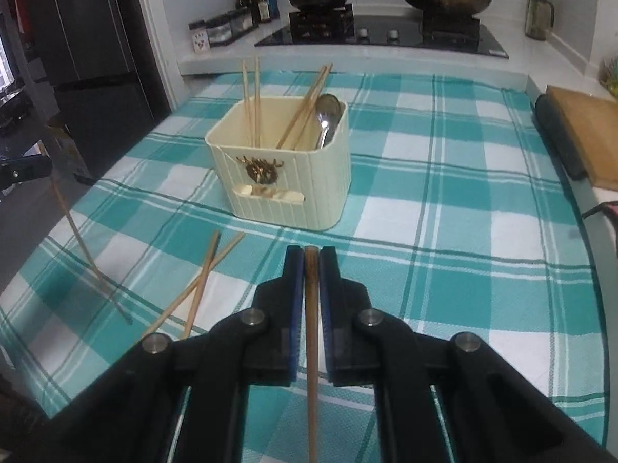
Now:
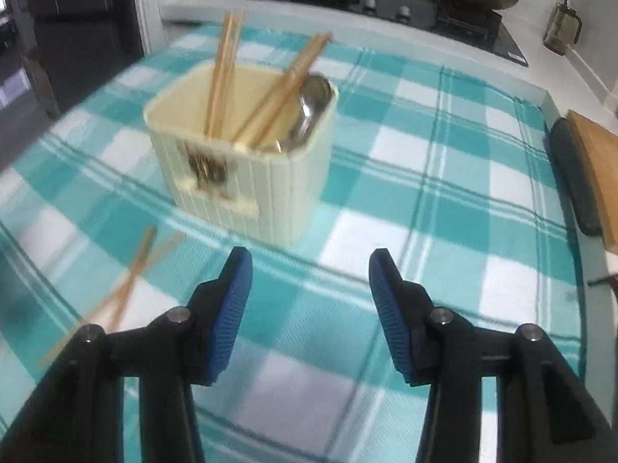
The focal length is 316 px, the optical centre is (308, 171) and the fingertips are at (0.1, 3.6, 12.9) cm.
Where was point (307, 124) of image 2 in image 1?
[328, 131]
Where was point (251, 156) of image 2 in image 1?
[294, 153]
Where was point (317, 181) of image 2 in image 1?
[343, 173]
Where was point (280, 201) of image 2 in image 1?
[318, 186]
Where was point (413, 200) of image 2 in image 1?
[422, 182]
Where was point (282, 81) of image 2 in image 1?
[303, 104]
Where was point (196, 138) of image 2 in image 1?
[250, 150]
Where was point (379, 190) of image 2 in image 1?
[394, 179]
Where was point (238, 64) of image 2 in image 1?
[263, 99]
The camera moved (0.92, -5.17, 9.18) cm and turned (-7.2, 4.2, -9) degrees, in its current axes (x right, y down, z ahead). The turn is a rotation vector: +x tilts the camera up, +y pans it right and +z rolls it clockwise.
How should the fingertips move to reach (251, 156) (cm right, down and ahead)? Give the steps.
In image 1: (294, 153)
Lens distortion: small
Without the rotation = (294, 153) rotated by (7.2, -4.2, 9) degrees = (277, 109)
Parallax in y = 109 - 156 = -47 px
Pixels from centre = 109 - 171 = -62 px
Depth = (focal length · move down - pixels from centre · move ahead) / parallax = (316 · (-5.17) - (-62) · 9.18) / (-47) = (-1633.72 - (-569.16)) / (-47) = -1064.56 / (-47) = 22.7 cm
Right of the camera = (x - centre x) · depth / focal length = (251 - 308) · 22.7 / 316 = -4.1 cm
Down from the camera = (y - centre y) · depth / focal length = (156 - 171) · 22.7 / 316 = -1.1 cm
From the fingertips = (right, down, depth) - fingertips = (-4.1, -1.1, 22.7) - (0.1, 3.6, 12.9) = (-4.2, -4.7, 9.8) cm
If I closed now, would that point be between the fingertips? no
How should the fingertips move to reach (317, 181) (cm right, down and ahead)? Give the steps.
In image 1: (343, 173)
Lens distortion: small
Without the rotation = (343, 173) rotated by (7.2, -4.2, 9) degrees = (322, 137)
Parallax in y = 137 - 181 = -44 px
Pixels from centre = 137 - 171 = -34 px
Depth = (focal length · move down - pixels from centre · move ahead) / parallax = (316 · (-5.17) - (-34) · 9.18) / (-44) = (-1633.72 - (-312.12)) / (-44) = -1321.6 / (-44) = 30.0 cm
Right of the camera = (x - centre x) · depth / focal length = (317 - 308) · 30.0 / 316 = 0.9 cm
Down from the camera = (y - centre y) · depth / focal length = (181 - 171) · 30.0 / 316 = 0.9 cm
From the fingertips = (right, down, depth) - fingertips = (0.9, 0.9, 30.0) - (0.1, 3.6, 12.9) = (0.8, -2.7, 17.1) cm
If I closed now, would that point be between the fingertips? no
